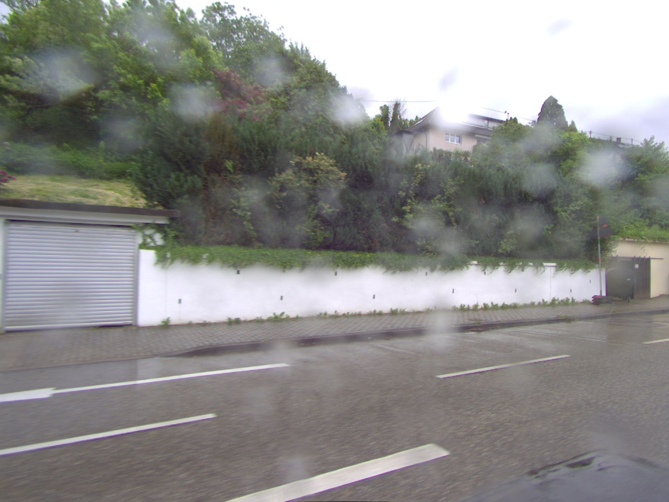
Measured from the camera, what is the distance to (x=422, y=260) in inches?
510

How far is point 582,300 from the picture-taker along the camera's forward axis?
1658 cm

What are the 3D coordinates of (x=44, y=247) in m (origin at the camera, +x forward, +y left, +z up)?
(8.68, 5.97, 0.06)

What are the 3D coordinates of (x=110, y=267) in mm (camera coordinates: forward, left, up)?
(9267, 4944, -341)

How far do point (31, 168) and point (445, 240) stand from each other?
730 inches

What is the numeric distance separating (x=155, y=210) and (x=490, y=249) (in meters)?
11.2

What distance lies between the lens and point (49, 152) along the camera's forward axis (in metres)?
19.3

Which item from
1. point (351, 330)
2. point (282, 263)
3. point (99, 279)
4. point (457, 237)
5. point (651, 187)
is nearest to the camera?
point (99, 279)

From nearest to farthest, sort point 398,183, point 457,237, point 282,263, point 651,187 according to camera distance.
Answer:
point 282,263 → point 398,183 → point 457,237 → point 651,187

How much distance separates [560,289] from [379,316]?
885cm

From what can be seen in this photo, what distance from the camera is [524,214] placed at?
15.7 m

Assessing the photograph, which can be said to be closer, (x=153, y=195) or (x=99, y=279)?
(x=99, y=279)

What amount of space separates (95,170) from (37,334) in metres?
11.2

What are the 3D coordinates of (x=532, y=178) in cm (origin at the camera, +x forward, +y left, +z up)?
(1573, -767, 270)

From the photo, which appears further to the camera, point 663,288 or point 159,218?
point 663,288

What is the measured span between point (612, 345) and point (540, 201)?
959 centimetres

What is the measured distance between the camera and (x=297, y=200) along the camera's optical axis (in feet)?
36.9

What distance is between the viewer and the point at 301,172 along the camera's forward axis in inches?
443

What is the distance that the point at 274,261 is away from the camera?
10707mm

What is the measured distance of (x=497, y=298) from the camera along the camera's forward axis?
1476 cm

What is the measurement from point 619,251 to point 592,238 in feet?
23.6

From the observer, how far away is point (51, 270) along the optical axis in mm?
8752

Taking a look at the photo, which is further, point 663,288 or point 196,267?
point 663,288
